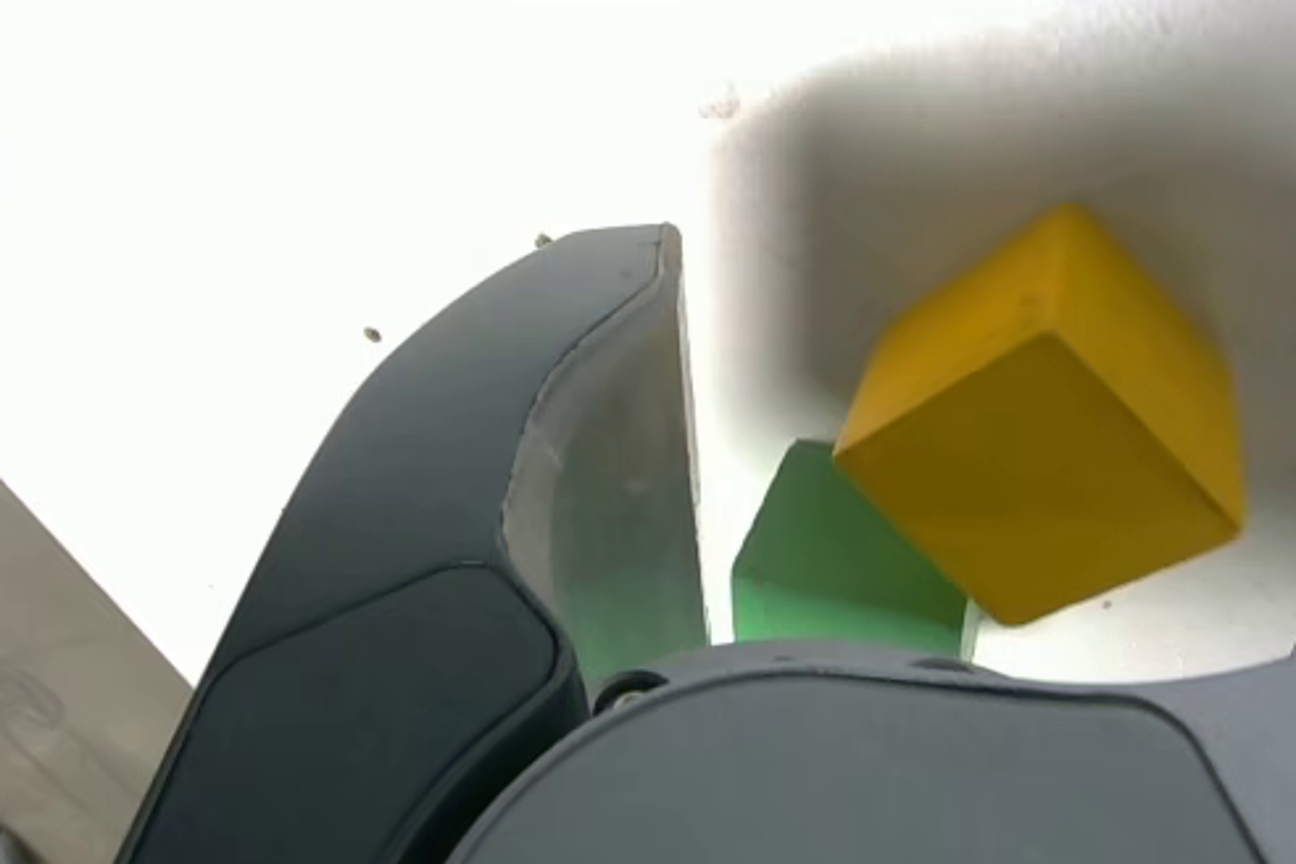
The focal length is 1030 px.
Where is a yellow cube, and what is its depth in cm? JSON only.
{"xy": [1044, 435], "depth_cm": 13.8}
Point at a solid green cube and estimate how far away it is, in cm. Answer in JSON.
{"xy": [823, 567], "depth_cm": 17.6}
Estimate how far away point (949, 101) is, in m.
0.159
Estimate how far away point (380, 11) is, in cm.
19.0
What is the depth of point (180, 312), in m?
0.260
